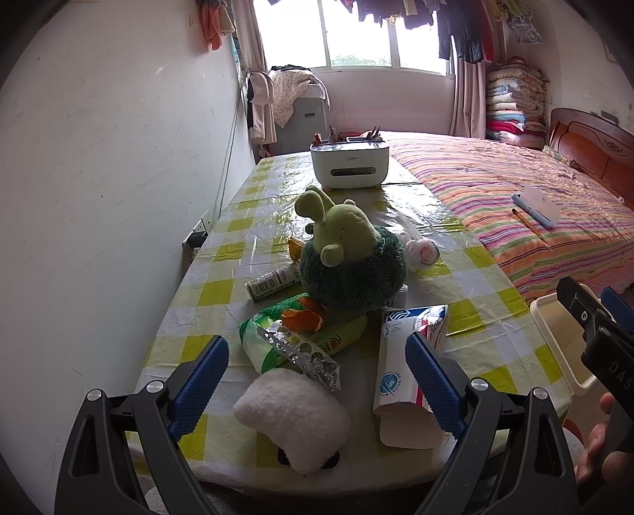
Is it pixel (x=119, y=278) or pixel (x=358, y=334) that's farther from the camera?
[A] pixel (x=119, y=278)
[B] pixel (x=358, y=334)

A

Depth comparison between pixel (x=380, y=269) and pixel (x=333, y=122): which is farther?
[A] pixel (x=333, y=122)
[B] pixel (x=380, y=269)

A

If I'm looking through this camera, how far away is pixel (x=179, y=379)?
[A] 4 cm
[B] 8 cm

B

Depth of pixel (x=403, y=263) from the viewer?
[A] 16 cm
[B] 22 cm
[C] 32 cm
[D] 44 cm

B

